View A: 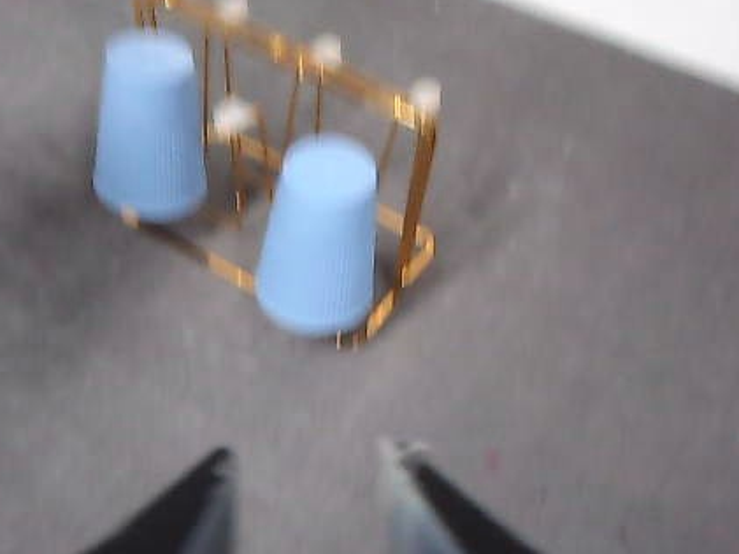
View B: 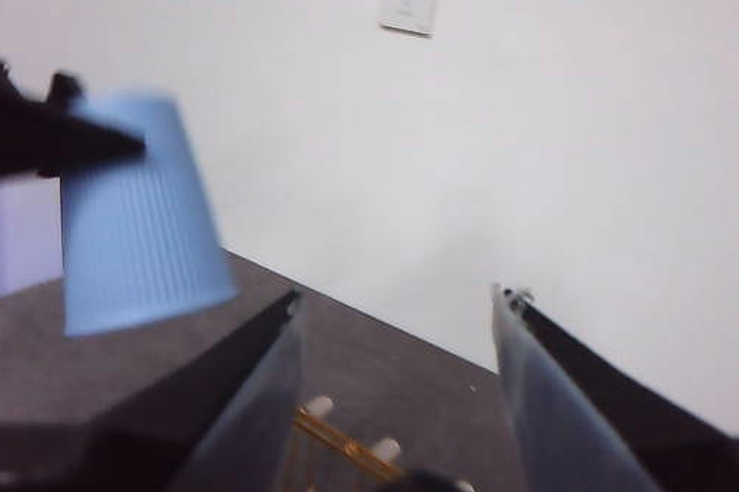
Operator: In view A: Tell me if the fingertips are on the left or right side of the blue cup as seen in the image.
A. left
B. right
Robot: B.
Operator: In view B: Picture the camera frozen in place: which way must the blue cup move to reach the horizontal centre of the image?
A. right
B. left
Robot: A.
